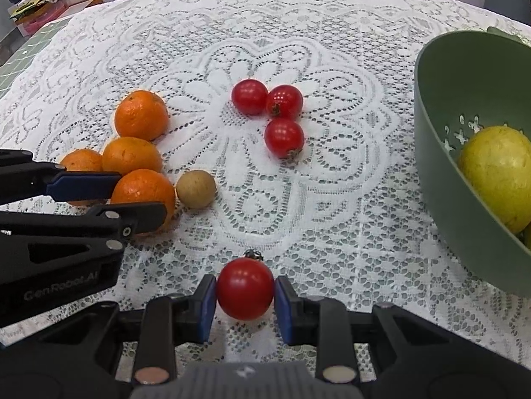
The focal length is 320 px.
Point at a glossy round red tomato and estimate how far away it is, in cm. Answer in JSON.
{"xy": [285, 100], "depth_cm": 22.9}
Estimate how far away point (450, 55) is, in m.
0.172
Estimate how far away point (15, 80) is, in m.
0.430
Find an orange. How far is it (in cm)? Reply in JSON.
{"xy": [140, 115], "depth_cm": 24.1}
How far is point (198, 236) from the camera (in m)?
0.213
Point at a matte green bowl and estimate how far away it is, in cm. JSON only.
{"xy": [472, 78], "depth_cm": 18.8}
